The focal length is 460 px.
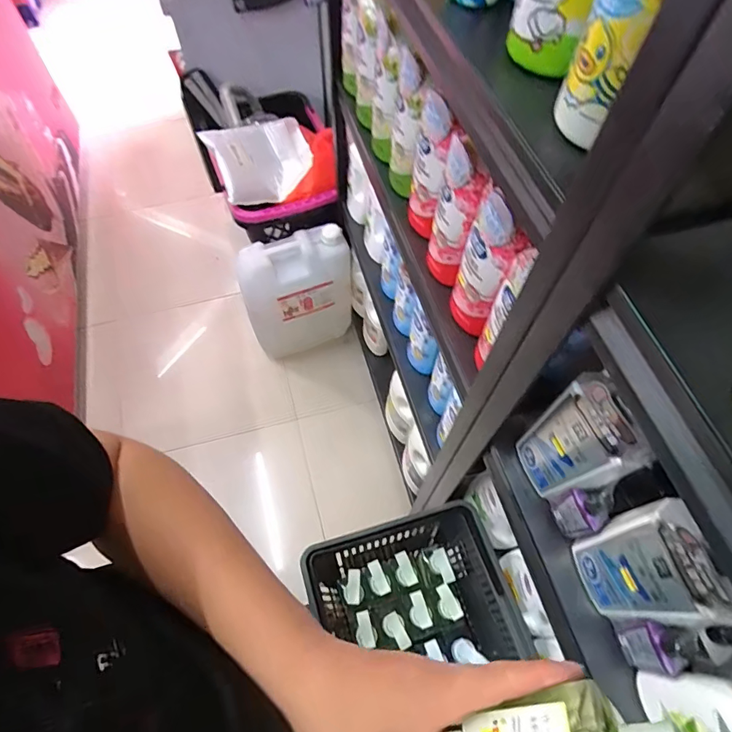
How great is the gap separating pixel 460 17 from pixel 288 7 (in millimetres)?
1207

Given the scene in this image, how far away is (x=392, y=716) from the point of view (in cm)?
26.2

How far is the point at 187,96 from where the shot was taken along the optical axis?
5.884 feet

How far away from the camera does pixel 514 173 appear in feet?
1.762

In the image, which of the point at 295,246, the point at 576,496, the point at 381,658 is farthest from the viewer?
the point at 295,246

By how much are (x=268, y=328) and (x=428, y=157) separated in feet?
3.226

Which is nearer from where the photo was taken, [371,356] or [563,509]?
[563,509]

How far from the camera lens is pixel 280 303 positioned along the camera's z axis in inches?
57.16

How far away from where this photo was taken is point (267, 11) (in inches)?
59.65

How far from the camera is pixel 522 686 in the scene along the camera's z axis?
0.270m

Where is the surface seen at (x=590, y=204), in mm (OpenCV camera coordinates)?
(161, -116, 351)

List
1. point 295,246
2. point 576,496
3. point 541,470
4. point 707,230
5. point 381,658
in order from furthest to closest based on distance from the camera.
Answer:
point 295,246
point 541,470
point 576,496
point 707,230
point 381,658

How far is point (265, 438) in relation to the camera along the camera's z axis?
1.617 m

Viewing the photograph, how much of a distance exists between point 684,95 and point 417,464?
39.96 inches

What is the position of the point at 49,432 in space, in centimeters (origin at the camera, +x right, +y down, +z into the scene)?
(-22.3, 4.7, 31.0)

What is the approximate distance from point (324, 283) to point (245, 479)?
74.7 centimetres

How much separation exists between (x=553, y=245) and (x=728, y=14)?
177 mm

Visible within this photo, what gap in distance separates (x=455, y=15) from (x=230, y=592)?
67.9 cm

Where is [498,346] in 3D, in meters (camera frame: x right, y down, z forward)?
(0.154, -0.021, 0.556)

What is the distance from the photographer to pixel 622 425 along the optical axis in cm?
43.9

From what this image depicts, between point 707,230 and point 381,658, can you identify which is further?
point 707,230

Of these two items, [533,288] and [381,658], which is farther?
[533,288]

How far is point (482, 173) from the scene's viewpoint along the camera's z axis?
0.600 m
